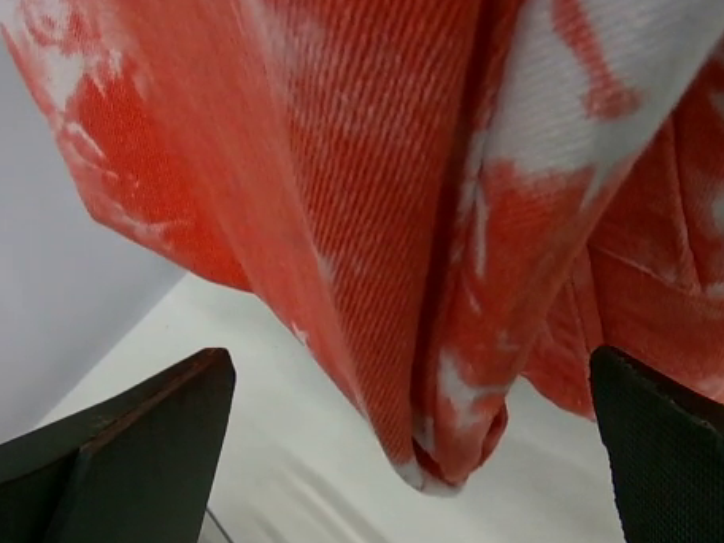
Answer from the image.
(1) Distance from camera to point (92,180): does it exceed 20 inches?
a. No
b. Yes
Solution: a. No
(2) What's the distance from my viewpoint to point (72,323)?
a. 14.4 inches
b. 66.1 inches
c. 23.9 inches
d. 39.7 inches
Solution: c. 23.9 inches
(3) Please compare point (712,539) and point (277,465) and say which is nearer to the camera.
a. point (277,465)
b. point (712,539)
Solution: b. point (712,539)
